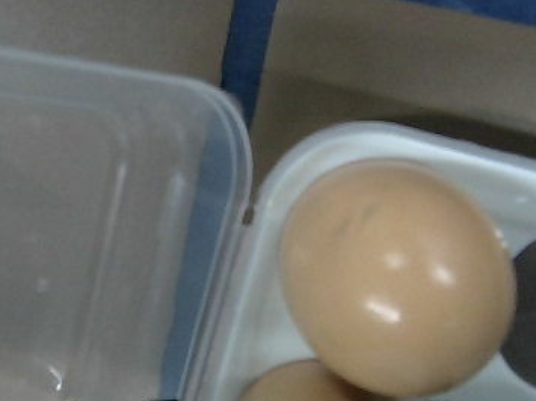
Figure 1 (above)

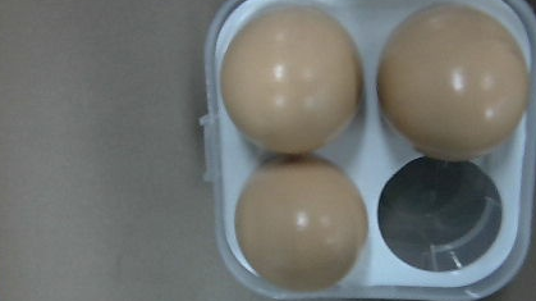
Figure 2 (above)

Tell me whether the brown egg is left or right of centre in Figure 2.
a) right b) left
a

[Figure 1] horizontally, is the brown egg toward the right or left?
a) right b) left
a

